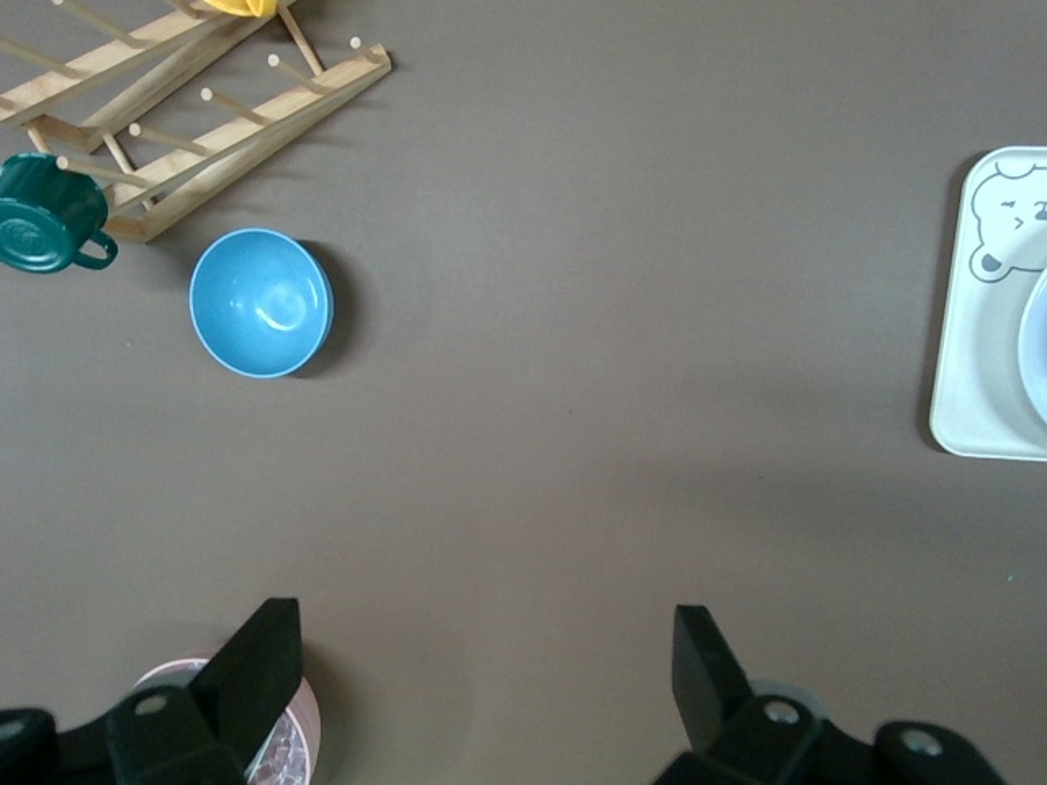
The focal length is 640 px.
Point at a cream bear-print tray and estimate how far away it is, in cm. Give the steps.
Location: (984, 416)
Endpoints: (988, 156), (988, 457)
Span in pixels = 457 − 156 = 301 px
True span ≈ 26.2 cm
Depth = focal length × true span ÷ span in pixels = 640 × 26.2 ÷ 301 = 55.7 cm
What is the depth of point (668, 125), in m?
0.561
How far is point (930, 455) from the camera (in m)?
0.577
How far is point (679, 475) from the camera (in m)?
0.604
